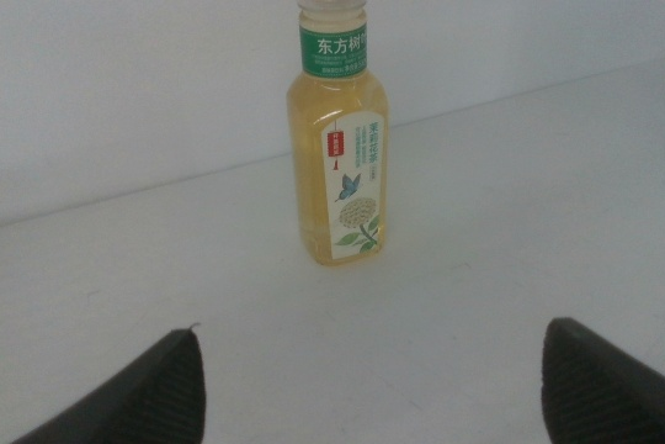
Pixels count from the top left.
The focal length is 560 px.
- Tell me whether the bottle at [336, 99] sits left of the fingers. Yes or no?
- yes
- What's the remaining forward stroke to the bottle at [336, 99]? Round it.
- 10in
